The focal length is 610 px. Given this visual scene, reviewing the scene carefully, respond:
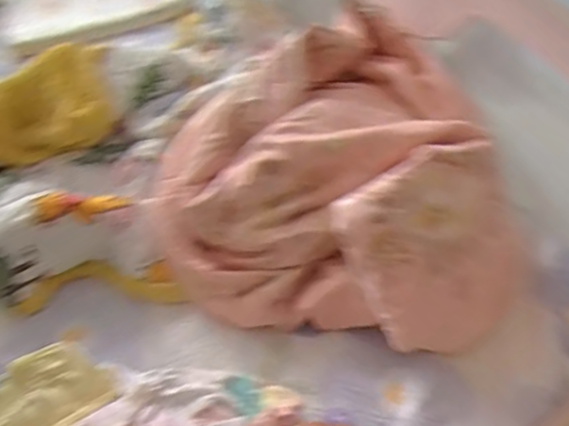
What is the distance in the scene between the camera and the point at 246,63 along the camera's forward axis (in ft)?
4.587

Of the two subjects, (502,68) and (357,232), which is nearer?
(357,232)

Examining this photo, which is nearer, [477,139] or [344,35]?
[477,139]

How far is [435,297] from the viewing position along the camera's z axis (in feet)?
3.143

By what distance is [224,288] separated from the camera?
3.616 feet

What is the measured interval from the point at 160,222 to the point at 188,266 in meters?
0.092

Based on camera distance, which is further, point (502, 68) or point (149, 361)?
point (502, 68)

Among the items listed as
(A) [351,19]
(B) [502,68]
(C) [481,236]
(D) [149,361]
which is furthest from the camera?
(B) [502,68]

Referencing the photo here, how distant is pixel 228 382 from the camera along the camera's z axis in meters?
1.019

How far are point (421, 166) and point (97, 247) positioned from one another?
611 millimetres

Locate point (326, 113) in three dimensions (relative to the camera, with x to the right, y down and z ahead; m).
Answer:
(0.077, -0.182, 1.102)

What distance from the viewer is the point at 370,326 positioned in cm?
102.8

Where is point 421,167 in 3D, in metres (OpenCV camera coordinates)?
(0.222, -0.074, 0.964)

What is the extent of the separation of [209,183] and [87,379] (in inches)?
14.79

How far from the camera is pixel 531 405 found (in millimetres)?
939

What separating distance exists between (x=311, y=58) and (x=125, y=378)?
0.658 metres

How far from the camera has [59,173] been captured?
134.1cm

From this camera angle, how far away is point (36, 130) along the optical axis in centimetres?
134.5

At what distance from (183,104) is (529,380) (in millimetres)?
854

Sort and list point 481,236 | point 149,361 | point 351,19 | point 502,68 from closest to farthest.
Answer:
1. point 481,236
2. point 149,361
3. point 351,19
4. point 502,68

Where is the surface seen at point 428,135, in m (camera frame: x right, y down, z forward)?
(0.246, -0.133, 1.012)

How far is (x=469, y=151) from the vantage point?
0.969m

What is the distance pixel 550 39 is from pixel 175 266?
0.895m
